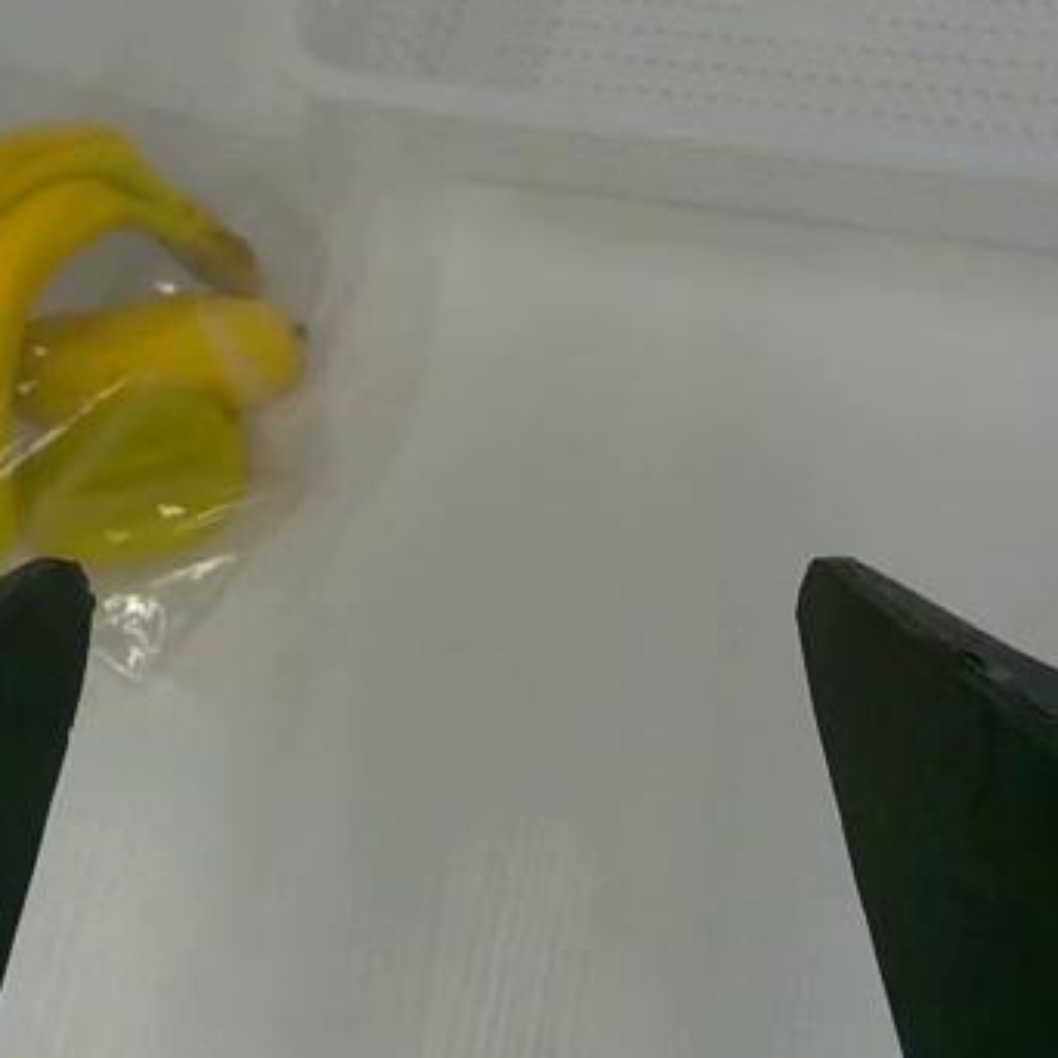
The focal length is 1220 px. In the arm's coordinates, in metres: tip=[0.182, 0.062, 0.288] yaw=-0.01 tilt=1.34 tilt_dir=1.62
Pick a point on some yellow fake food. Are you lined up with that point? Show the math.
Yellow fake food: at (137, 391)
Going straight down, the gripper lands at: (638, 849)
Error right in the image ≈ -0.160 m
Error up in the image ≈ 0.148 m
Image right, in the arm's axes = (cos(yaw), sin(yaw)) = (cos(-0.01), sin(-0.01)) = (1.000, -0.010)
Image up, in the arm's axes = (-sin(yaw), cos(yaw)) = (0.010, 1.000)
Move = error right × image right + error up × image up = -0.160 × (1.000, -0.010) + 0.148 × (0.010, 1.000) = (-0.159, 0.150) m
Goal = tip + move = (0.182, 0.062) + (-0.159, 0.150) = (0.023, 0.212) m
Length of the move = √((-0.159)² + 0.150²) = 0.219 m
Lined up (within 0.02 m)? 0.219 ≥ 0.02, so no
